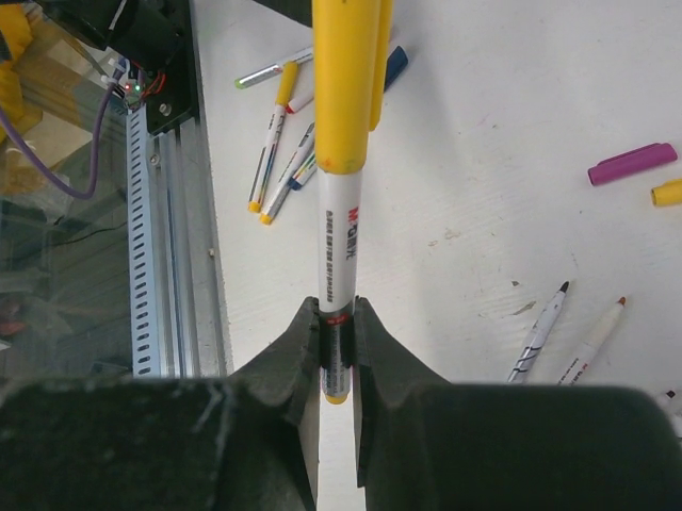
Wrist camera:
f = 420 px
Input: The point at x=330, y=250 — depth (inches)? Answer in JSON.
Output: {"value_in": 4.0}
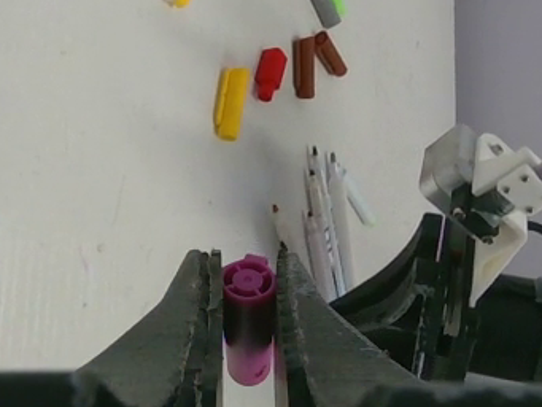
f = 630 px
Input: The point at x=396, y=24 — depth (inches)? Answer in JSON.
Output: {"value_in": 23.9}
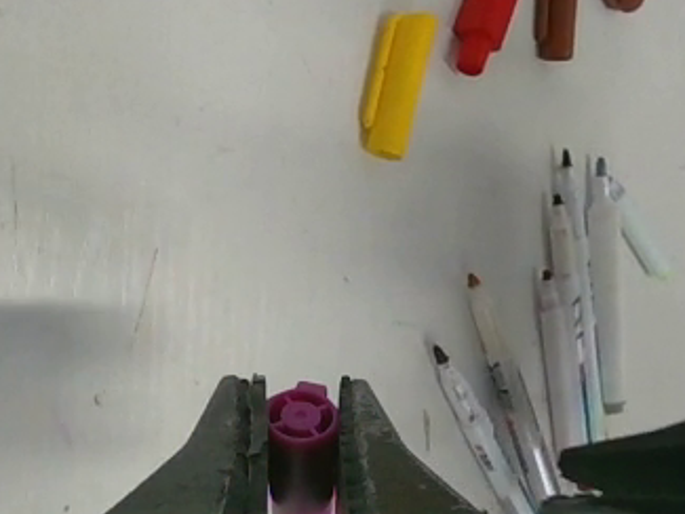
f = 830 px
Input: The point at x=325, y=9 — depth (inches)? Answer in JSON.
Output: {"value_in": 8.6}
